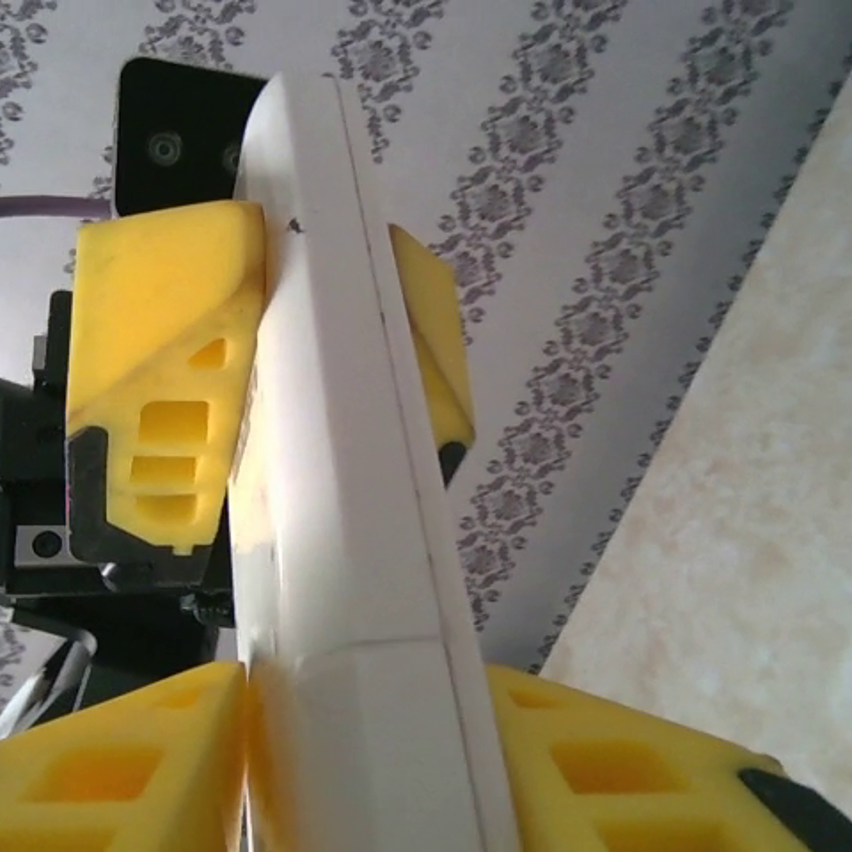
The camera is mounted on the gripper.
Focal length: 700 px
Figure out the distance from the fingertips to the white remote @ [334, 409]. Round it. 4 cm
